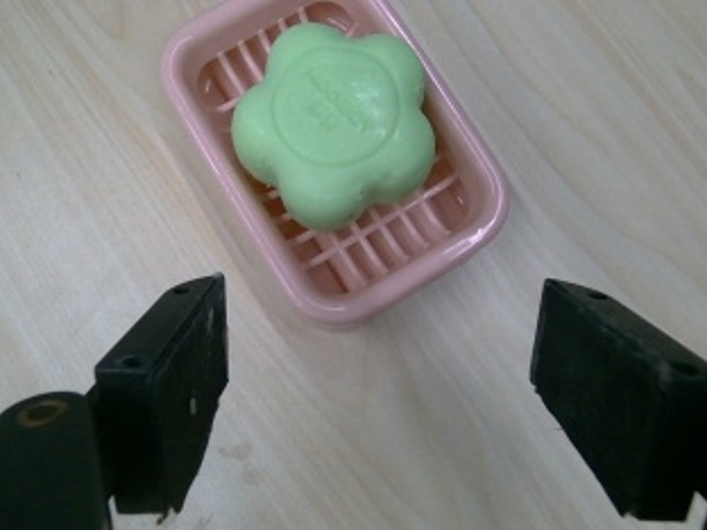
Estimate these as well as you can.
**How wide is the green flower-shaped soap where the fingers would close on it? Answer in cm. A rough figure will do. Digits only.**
6

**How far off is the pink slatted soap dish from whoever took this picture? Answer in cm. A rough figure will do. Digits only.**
17

